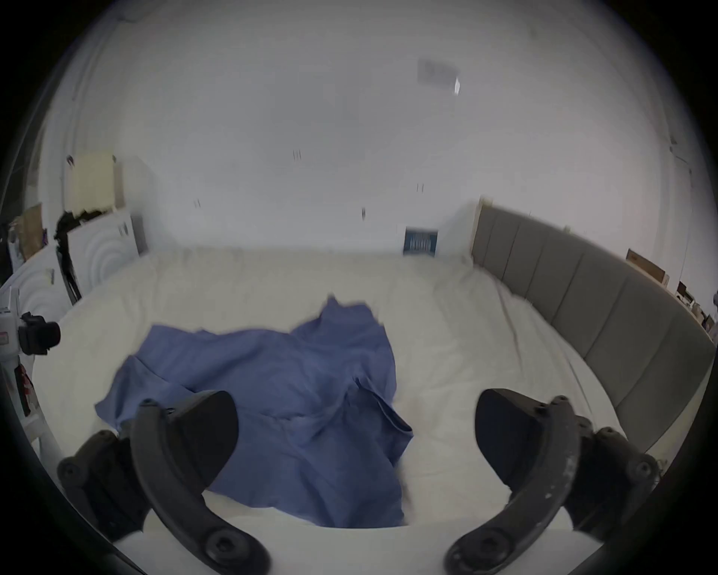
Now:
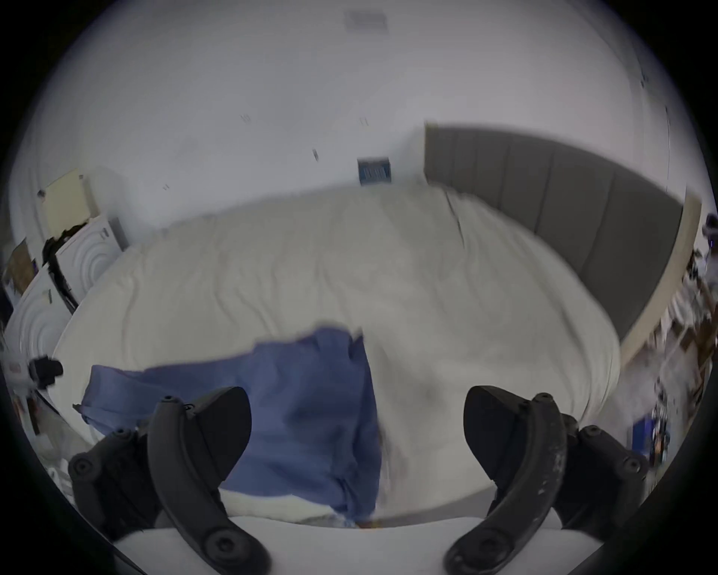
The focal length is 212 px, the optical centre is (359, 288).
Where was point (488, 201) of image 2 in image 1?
[545, 310]
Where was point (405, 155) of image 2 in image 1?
[454, 231]
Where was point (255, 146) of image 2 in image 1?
[300, 189]
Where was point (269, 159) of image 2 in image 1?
[313, 207]
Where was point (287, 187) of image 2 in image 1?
[326, 242]
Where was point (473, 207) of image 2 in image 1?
[527, 312]
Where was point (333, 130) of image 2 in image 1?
[386, 191]
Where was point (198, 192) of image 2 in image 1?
[230, 220]
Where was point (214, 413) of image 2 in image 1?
on the gripper
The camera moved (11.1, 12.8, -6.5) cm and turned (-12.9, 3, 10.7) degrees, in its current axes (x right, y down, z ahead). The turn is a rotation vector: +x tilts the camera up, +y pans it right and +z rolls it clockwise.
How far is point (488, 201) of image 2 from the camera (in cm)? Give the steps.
In image 1: (545, 310)
Lens distortion: too large to triangulate
Estimated depth ~ 55.5 cm
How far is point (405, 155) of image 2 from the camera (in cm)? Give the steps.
In image 1: (454, 231)
Lens distortion: too large to triangulate
Estimated depth ~ 102.9 cm
